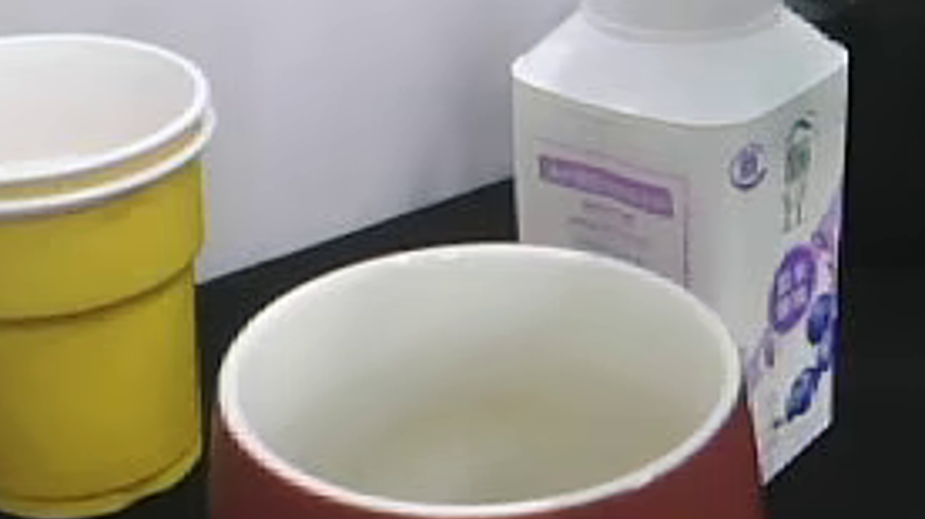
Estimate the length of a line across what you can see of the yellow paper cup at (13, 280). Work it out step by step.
True size ≈ 10.0 cm
Edge pixels: (13, 38), (13, 513)
Size in the image = 513 - 38 = 475 px
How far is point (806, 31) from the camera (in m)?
0.326
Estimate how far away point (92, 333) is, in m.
0.318
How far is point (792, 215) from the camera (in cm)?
32.6
